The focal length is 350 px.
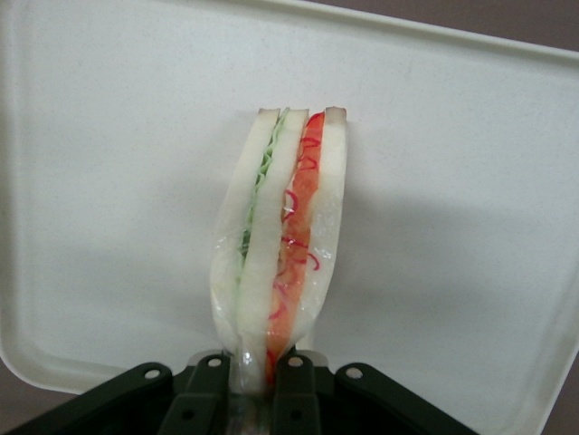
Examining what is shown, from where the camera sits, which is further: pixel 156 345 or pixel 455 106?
pixel 156 345

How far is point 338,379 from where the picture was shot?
107 mm

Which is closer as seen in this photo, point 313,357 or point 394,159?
point 313,357

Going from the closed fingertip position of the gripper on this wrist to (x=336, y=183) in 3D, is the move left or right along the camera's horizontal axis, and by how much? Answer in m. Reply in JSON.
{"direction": "right", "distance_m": 0.033}

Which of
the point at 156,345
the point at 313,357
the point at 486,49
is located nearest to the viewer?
the point at 313,357

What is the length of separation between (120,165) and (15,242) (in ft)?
0.297

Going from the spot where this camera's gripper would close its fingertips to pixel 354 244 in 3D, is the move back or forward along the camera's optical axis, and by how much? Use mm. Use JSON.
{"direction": "forward", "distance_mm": 57}

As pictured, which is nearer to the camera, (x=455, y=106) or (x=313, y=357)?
(x=313, y=357)

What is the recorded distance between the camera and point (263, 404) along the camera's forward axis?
12.3cm

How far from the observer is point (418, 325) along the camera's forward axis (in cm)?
23.3

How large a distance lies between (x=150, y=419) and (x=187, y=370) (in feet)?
0.063

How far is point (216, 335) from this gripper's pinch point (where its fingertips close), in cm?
9.0

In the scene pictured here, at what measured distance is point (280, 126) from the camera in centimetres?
18.6

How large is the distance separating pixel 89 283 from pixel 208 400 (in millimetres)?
183

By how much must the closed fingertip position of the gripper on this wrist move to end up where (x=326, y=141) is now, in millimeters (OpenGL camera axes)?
(29, 93, -13)

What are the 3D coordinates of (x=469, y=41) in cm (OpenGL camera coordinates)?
(9.6, 9.8, -18.8)

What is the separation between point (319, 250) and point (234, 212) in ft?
0.136

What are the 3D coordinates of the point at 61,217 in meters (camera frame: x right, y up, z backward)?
(-0.148, 0.003, -0.223)

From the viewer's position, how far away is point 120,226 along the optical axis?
22.3cm

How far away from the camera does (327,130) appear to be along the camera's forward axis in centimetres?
18.0

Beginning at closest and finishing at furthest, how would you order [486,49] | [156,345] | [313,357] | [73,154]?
[313,357]
[486,49]
[73,154]
[156,345]

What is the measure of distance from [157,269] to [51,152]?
96mm

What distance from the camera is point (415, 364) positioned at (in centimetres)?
24.1

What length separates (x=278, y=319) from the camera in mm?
133

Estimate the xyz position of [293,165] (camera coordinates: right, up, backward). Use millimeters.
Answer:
(1, 27, -169)

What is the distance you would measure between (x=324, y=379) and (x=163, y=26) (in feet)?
0.641

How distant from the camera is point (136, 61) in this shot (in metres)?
0.198
